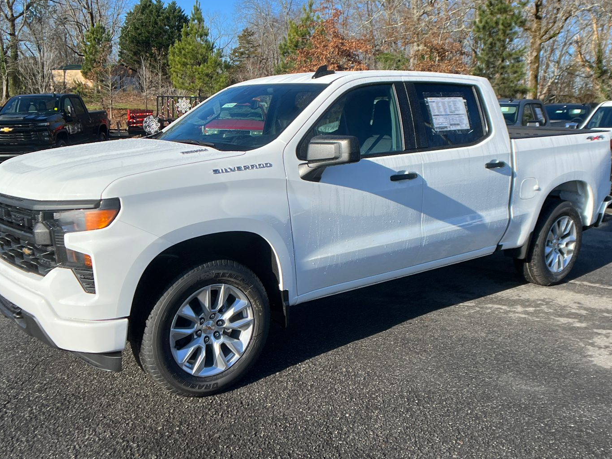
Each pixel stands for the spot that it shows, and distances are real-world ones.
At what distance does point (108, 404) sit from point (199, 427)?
1.98ft

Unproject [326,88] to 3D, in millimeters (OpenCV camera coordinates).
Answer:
(140, -956, 3914)

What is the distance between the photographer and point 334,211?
3.75 metres

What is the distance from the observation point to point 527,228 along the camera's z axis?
515cm

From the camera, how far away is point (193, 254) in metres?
3.32

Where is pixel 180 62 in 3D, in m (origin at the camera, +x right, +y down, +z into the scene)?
(-7.18, -9.51, 32.70)

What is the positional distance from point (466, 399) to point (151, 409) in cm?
184

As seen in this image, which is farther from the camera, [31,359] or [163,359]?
[31,359]

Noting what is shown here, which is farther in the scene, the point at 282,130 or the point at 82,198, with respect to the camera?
the point at 282,130

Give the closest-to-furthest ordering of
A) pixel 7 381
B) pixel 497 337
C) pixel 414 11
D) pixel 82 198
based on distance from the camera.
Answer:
pixel 82 198 → pixel 7 381 → pixel 497 337 → pixel 414 11

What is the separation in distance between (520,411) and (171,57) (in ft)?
109

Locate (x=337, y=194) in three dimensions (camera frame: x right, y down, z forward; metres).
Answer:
(0.20, -0.23, 3.75)

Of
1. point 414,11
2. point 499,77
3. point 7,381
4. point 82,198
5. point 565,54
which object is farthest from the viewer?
point 565,54

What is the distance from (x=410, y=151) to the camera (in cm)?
422

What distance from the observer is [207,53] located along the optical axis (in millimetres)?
31776

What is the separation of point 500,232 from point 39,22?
4554 centimetres

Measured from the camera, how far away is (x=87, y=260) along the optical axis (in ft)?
9.53

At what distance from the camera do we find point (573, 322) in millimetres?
4732

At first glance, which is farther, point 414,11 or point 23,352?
point 414,11

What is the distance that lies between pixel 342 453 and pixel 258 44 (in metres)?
48.7

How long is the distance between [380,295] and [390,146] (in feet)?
5.58

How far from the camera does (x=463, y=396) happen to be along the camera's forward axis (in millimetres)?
3463

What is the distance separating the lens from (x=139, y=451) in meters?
2.86
